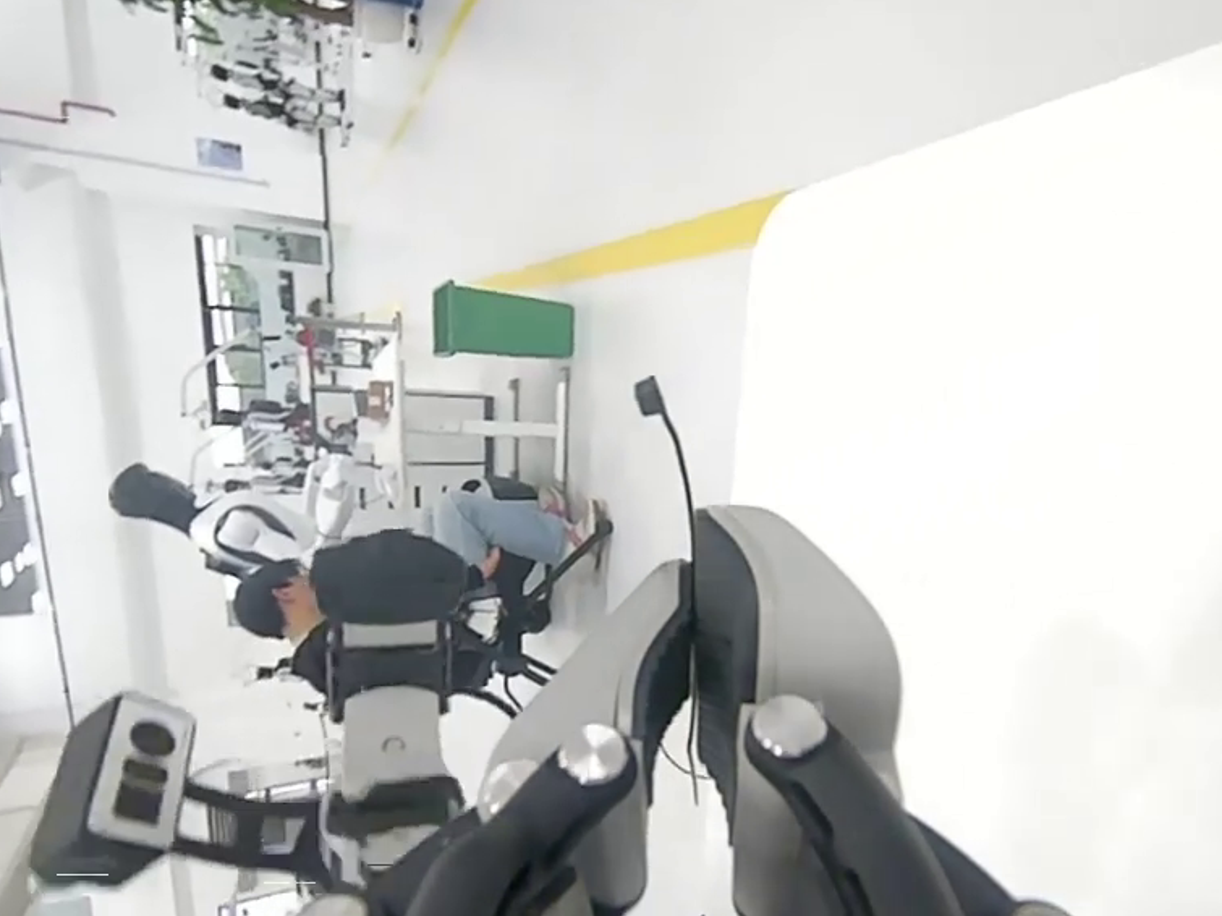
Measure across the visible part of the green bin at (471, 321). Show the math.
Actual size ≈ 46.3 cm
Edges: (432, 318), (571, 322)
Size in pixels = sqrt((571 - 432)^2 + (322 - 318)^2) = 139 px
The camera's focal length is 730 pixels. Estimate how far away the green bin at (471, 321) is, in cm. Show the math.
Distance from the camera = focal length * actual size / size in pixels = 730 * 46.3 / 139 = 243.2 cm
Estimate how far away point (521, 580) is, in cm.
246.5
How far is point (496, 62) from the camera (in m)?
3.277
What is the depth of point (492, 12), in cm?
330.4
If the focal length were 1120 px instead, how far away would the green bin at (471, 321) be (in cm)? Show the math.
Distance from the camera = focal length * actual size / size in pixels = 1120 * 46.3 / 139 = 373.1 cm
